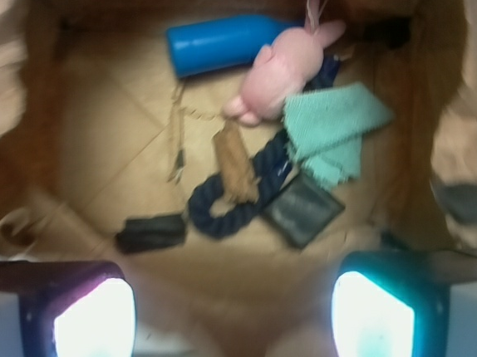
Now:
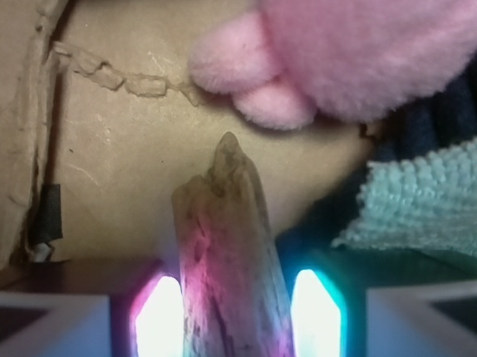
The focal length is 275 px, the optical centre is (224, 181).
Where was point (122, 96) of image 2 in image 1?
[200, 120]
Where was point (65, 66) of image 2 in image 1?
[181, 114]
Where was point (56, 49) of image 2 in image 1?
[178, 109]
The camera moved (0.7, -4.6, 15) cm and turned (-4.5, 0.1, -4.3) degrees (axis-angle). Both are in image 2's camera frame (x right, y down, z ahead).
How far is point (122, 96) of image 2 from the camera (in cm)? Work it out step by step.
Same point in image 1: (200, 120)
Lens distortion: small
Corrected for the turn = (200, 120) rotated by (4.5, -0.1, 4.3) degrees = (205, 95)
Disparity in x = 205 − 122 = 83 px
Pixels from centre = 205 − 224 = -19 px
Depth = (focal length × move right − pixels from centre × move ahead) ÷ disparity = (275 × 0.7 − (-19) × 15) ÷ 83 = (192.5 − (-285)) ÷ 83 = 477.5 ÷ 83 = 5.8 cm
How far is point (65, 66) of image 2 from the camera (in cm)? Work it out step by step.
Same point in image 1: (181, 114)
Lens distortion: too large to triangulate
Depth by eye ≈ 6.1 cm
